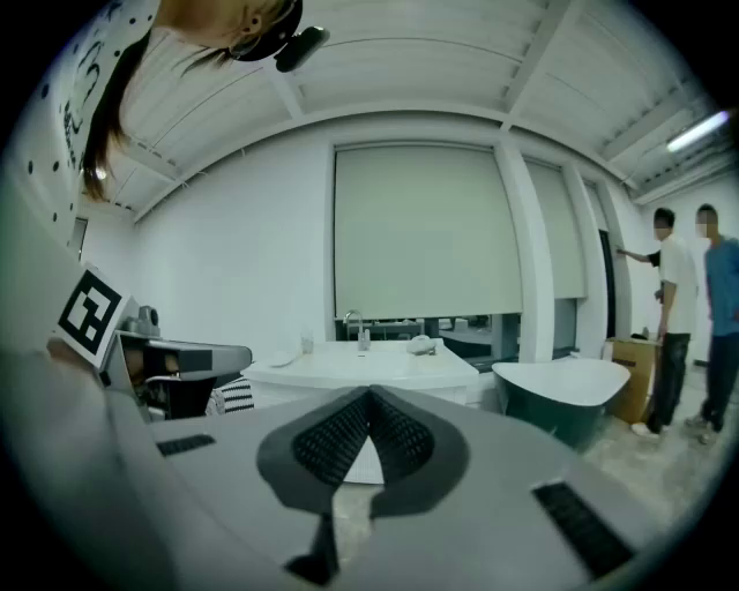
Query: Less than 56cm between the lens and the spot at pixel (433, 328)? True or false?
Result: False
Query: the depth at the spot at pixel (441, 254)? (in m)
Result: 1.265m
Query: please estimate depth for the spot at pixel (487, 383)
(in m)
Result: 1.117m
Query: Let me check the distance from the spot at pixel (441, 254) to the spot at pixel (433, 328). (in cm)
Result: 57.5cm
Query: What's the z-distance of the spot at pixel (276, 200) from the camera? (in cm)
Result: 118.9cm
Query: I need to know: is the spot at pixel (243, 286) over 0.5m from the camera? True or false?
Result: True
